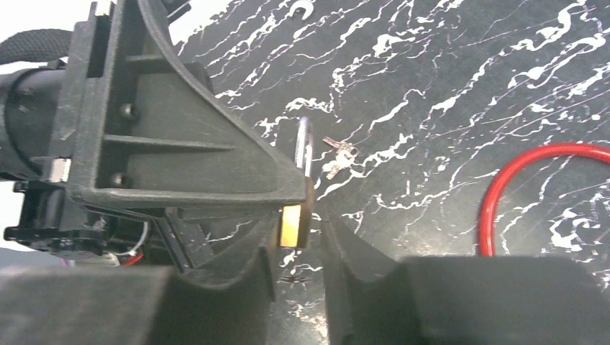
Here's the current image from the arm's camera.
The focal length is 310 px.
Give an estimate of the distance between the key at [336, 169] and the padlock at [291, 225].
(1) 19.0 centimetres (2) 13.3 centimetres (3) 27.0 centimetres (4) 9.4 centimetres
3

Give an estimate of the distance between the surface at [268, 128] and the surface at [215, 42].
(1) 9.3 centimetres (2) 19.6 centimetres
2

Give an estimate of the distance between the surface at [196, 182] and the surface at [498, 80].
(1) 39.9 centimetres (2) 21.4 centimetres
1

